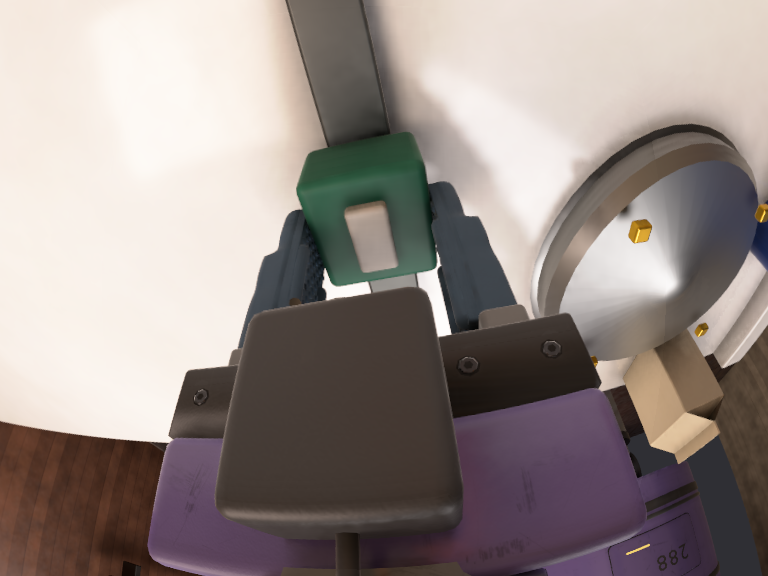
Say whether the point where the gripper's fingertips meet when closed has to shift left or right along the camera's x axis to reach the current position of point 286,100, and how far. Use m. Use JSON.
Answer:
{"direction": "left", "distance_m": 0.041}

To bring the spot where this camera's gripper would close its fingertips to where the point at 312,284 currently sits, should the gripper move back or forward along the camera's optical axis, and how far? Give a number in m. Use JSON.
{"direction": "back", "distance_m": 0.018}

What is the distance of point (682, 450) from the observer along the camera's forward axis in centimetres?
26.7

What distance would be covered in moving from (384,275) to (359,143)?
0.194 ft

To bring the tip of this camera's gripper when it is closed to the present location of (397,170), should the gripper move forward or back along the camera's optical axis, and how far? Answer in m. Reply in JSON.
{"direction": "back", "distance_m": 0.031}

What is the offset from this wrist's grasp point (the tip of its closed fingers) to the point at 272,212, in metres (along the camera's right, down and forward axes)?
(-0.058, -0.013, 0.037)

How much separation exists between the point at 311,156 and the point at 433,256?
0.225 ft

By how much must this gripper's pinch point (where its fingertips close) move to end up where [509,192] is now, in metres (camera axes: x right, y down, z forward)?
(0.076, -0.025, 0.035)

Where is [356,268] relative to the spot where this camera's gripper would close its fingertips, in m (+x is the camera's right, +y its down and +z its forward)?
(-0.007, 0.021, 0.000)

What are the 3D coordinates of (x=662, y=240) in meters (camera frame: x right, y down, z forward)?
(0.179, -0.031, 0.181)

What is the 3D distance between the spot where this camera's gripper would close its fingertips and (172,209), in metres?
0.12

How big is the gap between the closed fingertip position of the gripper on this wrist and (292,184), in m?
0.06

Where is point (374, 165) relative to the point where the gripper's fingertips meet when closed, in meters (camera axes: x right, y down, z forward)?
(0.001, -0.016, -0.029)

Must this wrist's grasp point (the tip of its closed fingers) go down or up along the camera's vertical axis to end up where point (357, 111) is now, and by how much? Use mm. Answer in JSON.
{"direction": "up", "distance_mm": 47}

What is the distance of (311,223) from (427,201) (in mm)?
46

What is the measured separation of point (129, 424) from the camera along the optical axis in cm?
40.4

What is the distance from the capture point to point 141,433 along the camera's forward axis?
1.395 feet

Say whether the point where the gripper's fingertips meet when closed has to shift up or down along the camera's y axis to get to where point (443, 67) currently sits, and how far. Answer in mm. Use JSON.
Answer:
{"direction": "up", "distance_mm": 72}

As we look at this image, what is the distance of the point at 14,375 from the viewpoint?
12.91 inches

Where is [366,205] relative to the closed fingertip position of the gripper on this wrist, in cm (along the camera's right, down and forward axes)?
(-0.2, -0.1, -2.6)
